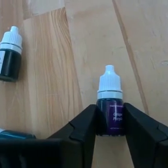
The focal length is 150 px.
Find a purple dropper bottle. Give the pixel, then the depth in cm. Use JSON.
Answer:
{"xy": [110, 109], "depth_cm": 8.2}

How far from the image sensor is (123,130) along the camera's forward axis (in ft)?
0.265

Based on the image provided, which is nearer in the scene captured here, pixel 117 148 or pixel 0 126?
pixel 117 148

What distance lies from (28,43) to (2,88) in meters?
0.036

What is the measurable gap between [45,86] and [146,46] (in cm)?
6.8

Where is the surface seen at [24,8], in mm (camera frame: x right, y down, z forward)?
(-44, -56, 115)

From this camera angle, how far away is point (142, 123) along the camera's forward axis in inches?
2.48

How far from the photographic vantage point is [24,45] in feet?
0.362

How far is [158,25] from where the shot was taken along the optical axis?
89 mm

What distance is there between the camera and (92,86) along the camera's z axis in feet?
0.307

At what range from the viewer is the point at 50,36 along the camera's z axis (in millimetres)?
106

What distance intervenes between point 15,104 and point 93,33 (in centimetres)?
7.0

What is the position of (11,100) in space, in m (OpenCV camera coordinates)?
(-0.049, 0.011, 0.106)

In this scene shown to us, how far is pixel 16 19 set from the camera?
0.116 metres

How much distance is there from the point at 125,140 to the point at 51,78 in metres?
0.060

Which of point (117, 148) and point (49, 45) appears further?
point (49, 45)

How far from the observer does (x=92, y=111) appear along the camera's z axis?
79 millimetres
